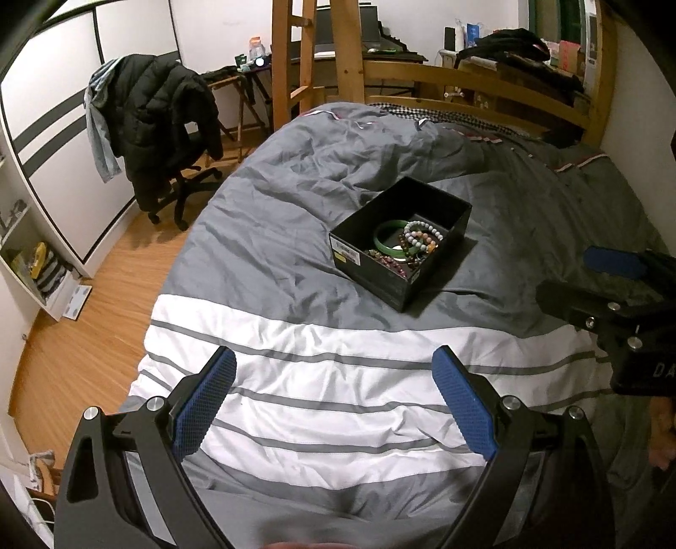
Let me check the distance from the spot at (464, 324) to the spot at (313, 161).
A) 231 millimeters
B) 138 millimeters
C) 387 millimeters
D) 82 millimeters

C)

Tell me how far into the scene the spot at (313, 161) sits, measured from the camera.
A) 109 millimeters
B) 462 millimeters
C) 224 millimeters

B)

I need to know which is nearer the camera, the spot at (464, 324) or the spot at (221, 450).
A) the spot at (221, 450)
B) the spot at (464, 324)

A)

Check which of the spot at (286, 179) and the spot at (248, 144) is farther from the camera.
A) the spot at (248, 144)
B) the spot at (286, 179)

A)

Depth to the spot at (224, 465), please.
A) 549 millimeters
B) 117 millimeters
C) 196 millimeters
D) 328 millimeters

C)

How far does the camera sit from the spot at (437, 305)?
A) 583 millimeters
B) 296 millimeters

B)

